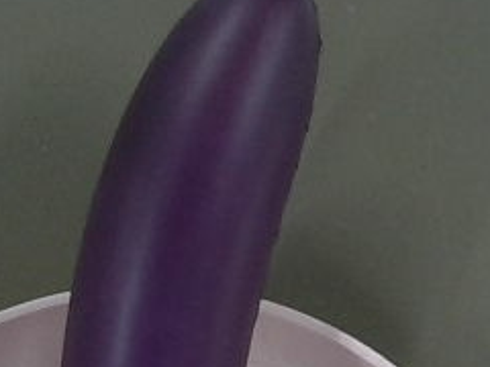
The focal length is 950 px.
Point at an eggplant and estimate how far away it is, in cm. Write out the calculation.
Pixel: (182, 223)
Endpoints: (68, 321), (248, 348)
Span in pixels = sqrt((248 - 68)**2 + (348 - 321)**2) = 182 px
Real span ~ 3.9 cm
Depth = focal length * real span / span in pixels = 950 * 3.9 / 182 = 20.4 cm
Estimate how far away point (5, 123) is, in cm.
26.6
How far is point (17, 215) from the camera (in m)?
0.263
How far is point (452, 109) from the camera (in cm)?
27.2
